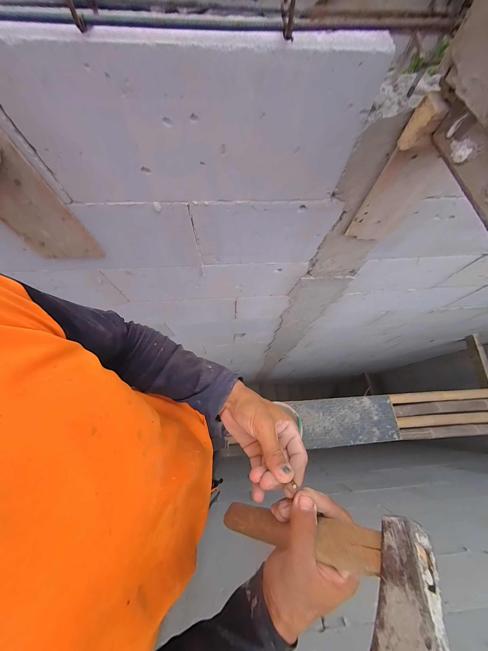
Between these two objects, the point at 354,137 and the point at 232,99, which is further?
the point at 354,137

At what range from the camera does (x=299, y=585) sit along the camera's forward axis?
0.20 m

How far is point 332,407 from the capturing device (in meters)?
1.36

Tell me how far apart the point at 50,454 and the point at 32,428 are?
0.02 meters

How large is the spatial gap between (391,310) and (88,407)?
1.22m

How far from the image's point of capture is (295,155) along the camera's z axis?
36.4 cm

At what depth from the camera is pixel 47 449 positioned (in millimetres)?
137

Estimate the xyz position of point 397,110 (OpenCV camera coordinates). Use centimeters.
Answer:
(22.0, -30.8, 31.7)

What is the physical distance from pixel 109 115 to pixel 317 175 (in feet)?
1.09

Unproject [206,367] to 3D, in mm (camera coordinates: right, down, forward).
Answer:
(-60, 66, 347)

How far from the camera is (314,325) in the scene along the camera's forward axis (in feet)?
3.81

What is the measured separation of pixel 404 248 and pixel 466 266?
1.030ft

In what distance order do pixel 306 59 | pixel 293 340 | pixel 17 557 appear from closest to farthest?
1. pixel 17 557
2. pixel 306 59
3. pixel 293 340

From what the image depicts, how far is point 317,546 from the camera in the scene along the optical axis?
212 millimetres

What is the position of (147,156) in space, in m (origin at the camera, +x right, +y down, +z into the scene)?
(-0.155, -0.272, 0.354)

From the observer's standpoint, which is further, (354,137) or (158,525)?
(354,137)

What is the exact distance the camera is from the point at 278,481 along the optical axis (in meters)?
0.25

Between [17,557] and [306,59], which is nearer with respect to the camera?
[17,557]

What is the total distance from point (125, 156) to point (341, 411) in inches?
59.14

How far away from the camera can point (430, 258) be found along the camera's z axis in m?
0.67

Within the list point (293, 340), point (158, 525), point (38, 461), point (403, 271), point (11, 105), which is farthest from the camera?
point (293, 340)

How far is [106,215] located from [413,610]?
25.44 inches

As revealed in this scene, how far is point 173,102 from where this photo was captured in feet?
0.96
